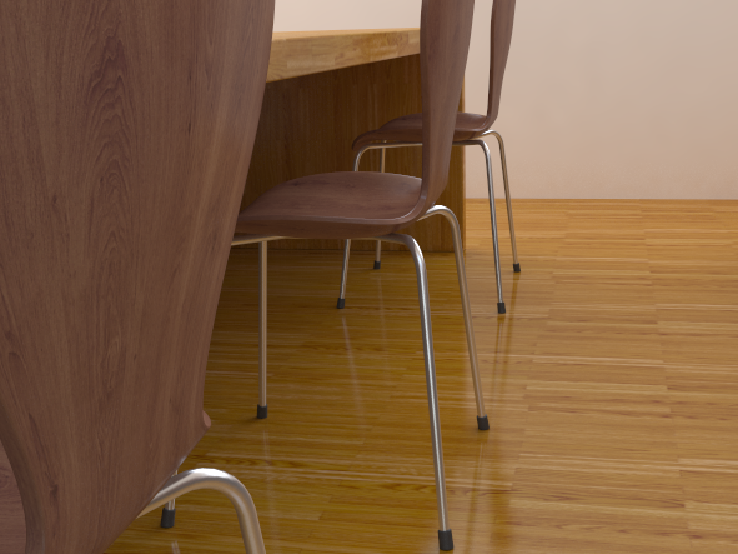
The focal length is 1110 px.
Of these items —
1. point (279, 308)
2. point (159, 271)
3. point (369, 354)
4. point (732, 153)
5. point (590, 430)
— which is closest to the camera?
point (159, 271)

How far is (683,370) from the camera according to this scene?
199 cm

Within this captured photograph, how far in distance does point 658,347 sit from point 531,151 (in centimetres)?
186

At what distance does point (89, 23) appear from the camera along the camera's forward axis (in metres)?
0.39

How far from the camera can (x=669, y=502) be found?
4.77 feet

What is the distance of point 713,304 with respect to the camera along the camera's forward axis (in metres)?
2.44

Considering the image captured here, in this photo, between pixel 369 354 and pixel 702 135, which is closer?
pixel 369 354

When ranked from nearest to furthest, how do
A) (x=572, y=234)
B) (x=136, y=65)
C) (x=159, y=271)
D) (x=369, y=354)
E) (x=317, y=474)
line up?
(x=136, y=65)
(x=159, y=271)
(x=317, y=474)
(x=369, y=354)
(x=572, y=234)

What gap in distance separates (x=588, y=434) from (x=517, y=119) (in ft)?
7.67

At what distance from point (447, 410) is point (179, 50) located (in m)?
1.40

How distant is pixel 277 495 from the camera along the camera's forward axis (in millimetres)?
1500

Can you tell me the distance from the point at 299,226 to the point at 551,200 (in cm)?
267

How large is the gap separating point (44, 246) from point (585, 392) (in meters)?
1.59

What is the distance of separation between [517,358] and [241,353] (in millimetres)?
534

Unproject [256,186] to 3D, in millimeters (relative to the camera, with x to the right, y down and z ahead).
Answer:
(-320, -255, 3137)

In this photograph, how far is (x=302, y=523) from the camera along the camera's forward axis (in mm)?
1416

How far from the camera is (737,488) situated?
1493mm

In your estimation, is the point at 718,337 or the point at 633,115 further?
the point at 633,115

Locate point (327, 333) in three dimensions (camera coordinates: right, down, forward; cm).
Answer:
(-9, 12, 229)

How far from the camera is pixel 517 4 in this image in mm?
3800

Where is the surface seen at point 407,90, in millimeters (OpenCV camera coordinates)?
(104, -501, 2987)

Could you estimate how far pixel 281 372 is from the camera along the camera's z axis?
6.69 feet

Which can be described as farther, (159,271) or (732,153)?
(732,153)
